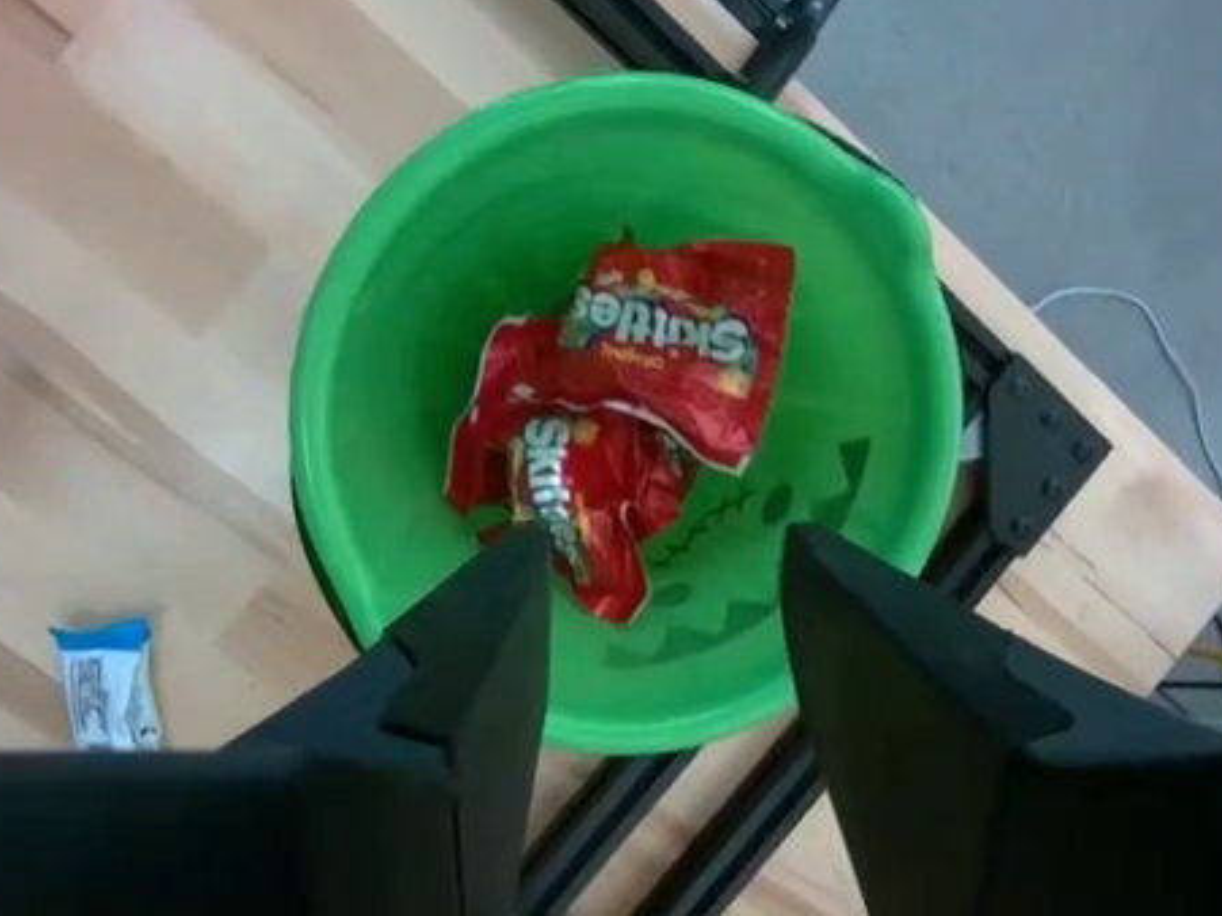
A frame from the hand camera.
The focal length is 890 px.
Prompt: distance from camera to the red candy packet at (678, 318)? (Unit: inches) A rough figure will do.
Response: 10 inches

